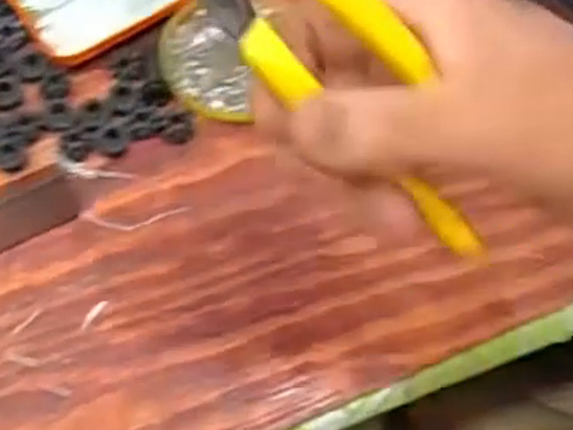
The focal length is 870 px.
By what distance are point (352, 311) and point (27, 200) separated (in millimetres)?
181

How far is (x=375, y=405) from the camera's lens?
45.9 cm

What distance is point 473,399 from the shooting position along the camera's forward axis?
109.8 centimetres

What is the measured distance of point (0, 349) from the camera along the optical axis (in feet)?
1.379

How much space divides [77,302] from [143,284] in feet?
0.118

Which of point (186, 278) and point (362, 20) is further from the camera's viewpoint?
point (186, 278)

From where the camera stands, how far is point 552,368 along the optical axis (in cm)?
109.5

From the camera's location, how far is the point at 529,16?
0.264 m

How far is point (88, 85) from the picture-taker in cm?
47.7

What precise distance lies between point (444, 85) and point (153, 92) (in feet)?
0.816

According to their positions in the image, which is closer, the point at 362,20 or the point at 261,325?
the point at 362,20

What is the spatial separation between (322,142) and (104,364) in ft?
0.752

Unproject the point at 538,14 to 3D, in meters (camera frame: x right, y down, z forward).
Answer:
(0.071, -0.058, 0.264)

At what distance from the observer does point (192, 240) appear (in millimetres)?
459

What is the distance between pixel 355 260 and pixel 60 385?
16.2 centimetres

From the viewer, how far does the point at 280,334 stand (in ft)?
1.459

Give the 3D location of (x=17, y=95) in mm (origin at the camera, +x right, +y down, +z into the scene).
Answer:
(-153, -68, 478)

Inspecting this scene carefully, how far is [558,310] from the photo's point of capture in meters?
0.475

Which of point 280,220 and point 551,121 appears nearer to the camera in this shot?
point 551,121

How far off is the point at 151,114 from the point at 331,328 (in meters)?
0.150

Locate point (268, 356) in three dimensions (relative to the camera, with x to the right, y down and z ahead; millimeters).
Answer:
(-10, 71, 440)
